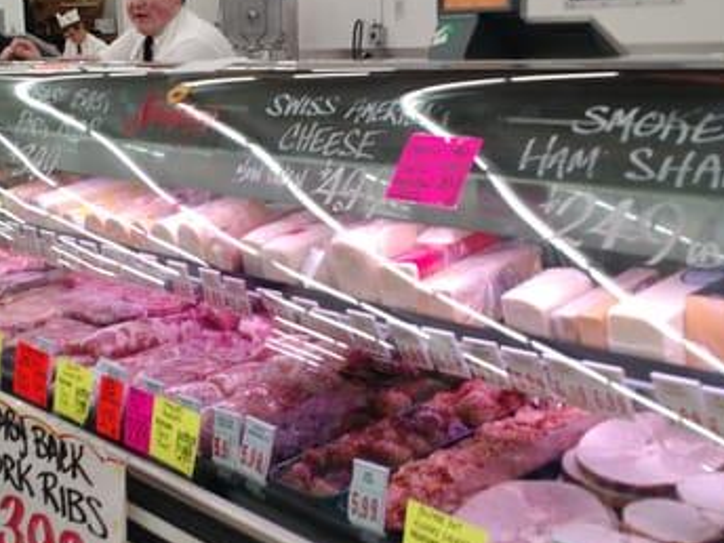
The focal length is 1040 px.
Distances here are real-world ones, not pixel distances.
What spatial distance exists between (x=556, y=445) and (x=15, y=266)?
1963mm

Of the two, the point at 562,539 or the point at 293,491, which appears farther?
the point at 293,491

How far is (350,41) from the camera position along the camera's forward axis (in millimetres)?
10221

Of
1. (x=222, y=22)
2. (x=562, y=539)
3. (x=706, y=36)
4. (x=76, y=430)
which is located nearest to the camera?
(x=562, y=539)

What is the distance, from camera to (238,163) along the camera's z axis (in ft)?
8.35

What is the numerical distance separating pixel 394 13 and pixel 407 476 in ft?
27.0

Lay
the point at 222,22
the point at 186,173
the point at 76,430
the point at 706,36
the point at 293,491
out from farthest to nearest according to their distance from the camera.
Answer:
the point at 222,22
the point at 706,36
the point at 186,173
the point at 76,430
the point at 293,491

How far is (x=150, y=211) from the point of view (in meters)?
2.73

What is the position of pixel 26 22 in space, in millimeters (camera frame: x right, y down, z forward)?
(-4226, -3147, 12741)

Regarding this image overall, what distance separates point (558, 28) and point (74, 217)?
1426mm

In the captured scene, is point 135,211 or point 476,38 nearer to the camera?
point 476,38

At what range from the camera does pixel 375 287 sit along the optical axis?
209cm

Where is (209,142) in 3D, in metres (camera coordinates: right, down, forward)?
(-0.39, -0.33, 2.61)

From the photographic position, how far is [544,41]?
2.38 meters

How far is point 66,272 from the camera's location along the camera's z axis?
317 centimetres

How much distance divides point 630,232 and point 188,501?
3.21ft

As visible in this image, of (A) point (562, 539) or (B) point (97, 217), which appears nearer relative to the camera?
(A) point (562, 539)

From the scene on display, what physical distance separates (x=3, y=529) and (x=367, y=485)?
4.03ft

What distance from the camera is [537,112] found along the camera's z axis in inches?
75.8

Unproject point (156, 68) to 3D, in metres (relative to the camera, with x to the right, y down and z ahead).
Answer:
(-0.61, -0.61, 3.06)

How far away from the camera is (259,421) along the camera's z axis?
200cm

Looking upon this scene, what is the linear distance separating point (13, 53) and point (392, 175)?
2838mm

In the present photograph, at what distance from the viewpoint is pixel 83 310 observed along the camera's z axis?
2.83 m
